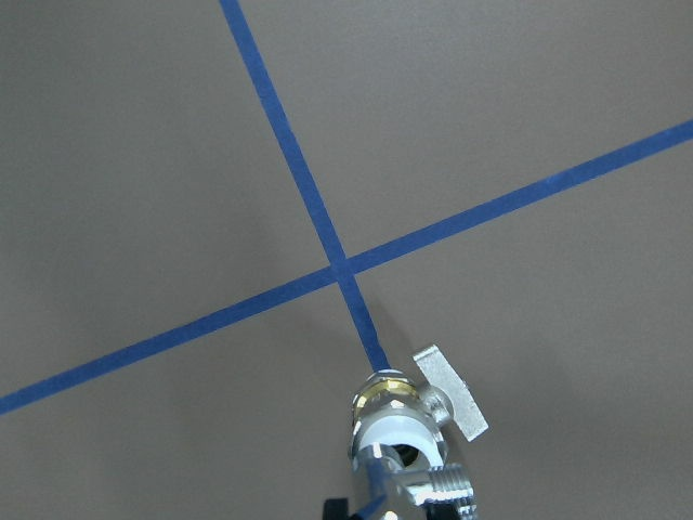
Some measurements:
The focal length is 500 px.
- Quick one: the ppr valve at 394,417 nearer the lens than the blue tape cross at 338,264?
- Yes.
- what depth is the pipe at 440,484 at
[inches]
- 6.3 inches.
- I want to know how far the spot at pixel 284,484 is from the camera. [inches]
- 11.5 inches.
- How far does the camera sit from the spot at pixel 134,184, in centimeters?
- 29.0 centimeters.
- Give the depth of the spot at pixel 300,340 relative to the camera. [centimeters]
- 28.9 centimeters.
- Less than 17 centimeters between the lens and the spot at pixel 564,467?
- No.
